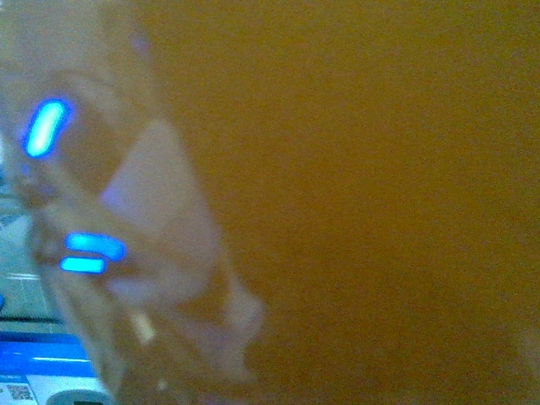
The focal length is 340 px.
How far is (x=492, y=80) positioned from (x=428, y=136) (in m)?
0.032

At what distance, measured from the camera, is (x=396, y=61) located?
0.146 meters

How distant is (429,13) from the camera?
0.139 m

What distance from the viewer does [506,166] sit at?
14.4 cm

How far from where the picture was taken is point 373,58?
148 millimetres

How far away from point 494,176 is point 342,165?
66mm

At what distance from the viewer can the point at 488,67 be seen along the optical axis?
0.453 ft

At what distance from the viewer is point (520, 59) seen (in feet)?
0.437

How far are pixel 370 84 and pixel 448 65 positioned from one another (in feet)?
0.106

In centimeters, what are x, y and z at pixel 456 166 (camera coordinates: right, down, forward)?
(8.4, -1.8, 15.0)

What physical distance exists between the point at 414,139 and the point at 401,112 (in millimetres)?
14

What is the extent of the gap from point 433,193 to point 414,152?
0.069 ft

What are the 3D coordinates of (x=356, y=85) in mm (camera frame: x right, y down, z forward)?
(39, -55, 153)

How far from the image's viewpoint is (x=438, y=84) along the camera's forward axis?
0.144m

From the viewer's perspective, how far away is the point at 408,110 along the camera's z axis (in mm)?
150

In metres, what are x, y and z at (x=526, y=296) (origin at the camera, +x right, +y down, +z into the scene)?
(0.113, 0.040, 0.146)

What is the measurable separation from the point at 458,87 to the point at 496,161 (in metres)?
0.036

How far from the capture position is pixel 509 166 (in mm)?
144
